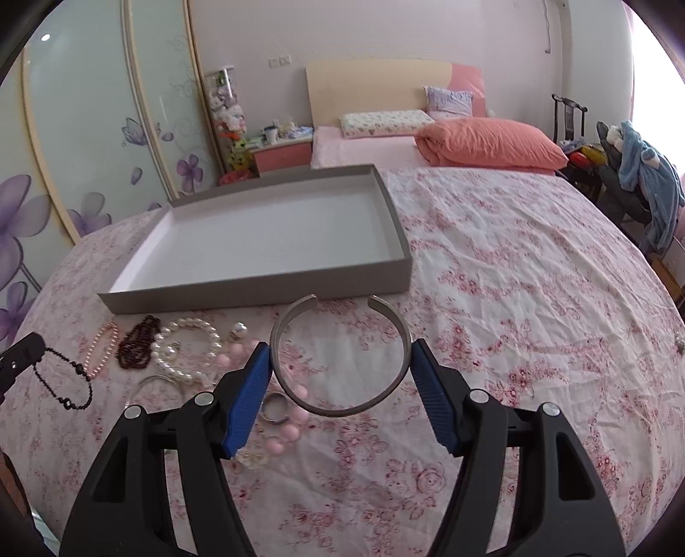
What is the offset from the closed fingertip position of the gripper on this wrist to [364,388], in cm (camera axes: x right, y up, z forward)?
(1.3, -3.2, 2.4)

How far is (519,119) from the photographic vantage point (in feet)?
5.911

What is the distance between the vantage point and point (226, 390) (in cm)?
7.7

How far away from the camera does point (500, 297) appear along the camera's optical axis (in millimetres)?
189

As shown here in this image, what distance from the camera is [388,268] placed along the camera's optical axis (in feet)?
0.610

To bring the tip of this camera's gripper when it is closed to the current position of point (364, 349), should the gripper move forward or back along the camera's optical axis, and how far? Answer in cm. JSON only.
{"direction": "forward", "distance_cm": 4.4}

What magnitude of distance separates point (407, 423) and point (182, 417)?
120mm

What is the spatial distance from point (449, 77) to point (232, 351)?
7.843 ft

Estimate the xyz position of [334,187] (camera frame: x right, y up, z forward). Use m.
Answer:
(-0.011, 0.123, 0.344)

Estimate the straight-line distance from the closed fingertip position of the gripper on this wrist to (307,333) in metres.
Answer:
0.065

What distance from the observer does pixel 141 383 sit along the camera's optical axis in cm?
15.9

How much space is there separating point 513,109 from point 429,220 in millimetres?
2640

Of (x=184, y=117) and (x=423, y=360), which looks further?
(x=184, y=117)

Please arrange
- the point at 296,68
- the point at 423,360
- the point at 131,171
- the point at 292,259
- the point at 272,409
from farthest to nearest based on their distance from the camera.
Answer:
the point at 296,68, the point at 131,171, the point at 292,259, the point at 272,409, the point at 423,360

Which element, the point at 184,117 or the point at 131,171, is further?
the point at 184,117

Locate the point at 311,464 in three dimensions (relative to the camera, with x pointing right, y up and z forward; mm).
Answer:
(-17, -104, 120)

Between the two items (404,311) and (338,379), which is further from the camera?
(404,311)

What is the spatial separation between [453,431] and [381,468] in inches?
3.18

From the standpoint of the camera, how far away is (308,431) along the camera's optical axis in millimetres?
136

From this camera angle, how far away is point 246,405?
0.258ft

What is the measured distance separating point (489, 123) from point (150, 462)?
1.407 meters

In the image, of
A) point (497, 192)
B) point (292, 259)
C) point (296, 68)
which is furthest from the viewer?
point (296, 68)

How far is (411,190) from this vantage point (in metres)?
0.337

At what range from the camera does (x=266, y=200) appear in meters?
0.347

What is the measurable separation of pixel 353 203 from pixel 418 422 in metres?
0.256

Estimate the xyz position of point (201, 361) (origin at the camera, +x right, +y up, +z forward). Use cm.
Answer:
(-10.7, -6.4, 17.5)

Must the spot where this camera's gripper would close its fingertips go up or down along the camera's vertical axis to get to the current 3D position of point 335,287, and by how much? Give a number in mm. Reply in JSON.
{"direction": "up", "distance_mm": 29}
